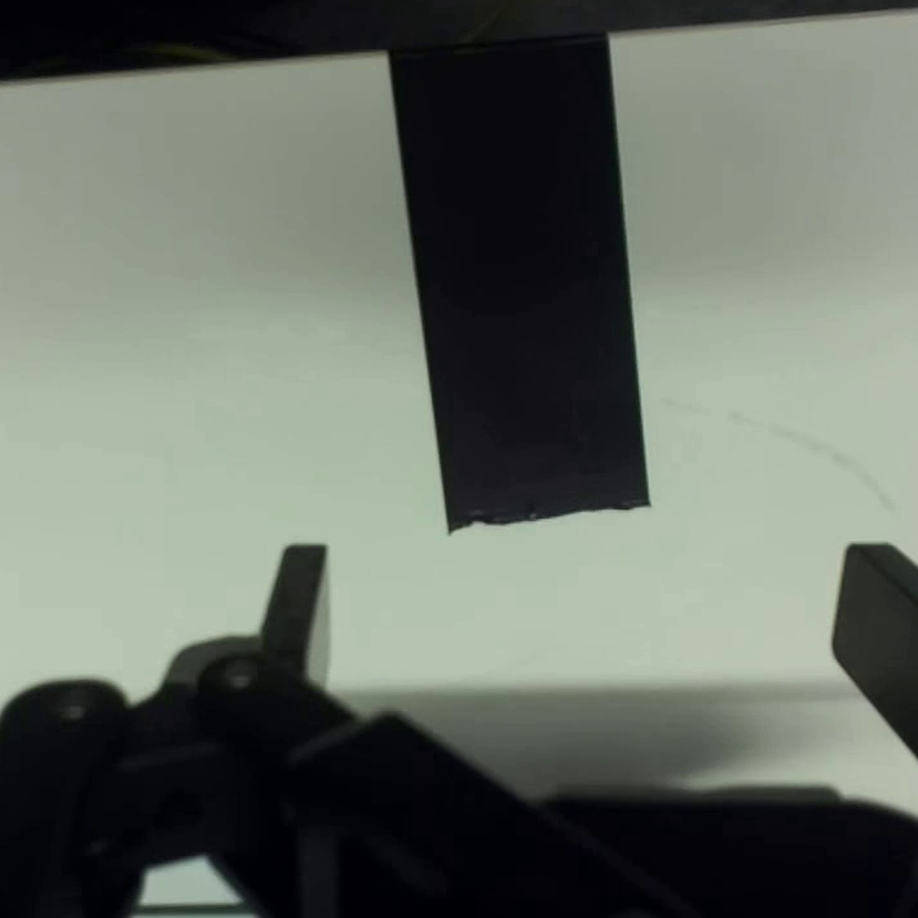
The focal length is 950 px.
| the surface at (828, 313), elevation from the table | 0.000 m. |
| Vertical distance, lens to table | 0.225 m. |
